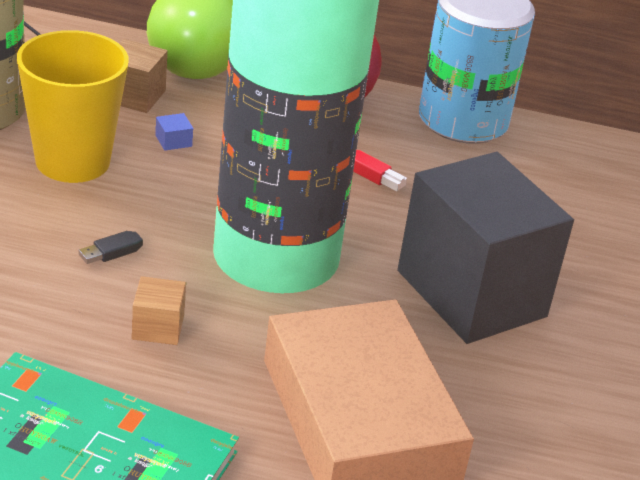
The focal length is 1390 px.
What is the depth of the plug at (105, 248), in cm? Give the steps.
True span ≈ 4.3 cm
Endpoints: (81, 257), (140, 237)
Apparent span = √((140 - 81)² + (257 - 237)²) = 62 px
Depth = focal length · true span / apparent span = 1390 · 4.3 / 62 = 96.4 cm
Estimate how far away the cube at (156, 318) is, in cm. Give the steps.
True span ≈ 3.9 cm
Endpoints: (154, 341), (162, 279)
Apparent span = √((162 - 154)² + (341 - 279)²) = 63 px
Depth = focal length · true span / apparent span = 1390 · 3.9 / 63 = 86.0 cm
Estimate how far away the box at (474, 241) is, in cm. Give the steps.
True span ≈ 12.3 cm
Endpoints: (413, 186), (549, 307)
Apparent span = √((549 - 413)² + (307 - 186)²) = 182 px
Depth = focal length · true span / apparent span = 1390 · 12.3 / 182 = 93.9 cm
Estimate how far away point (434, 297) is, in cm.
92.4
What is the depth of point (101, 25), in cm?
118.3
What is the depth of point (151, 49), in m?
1.087
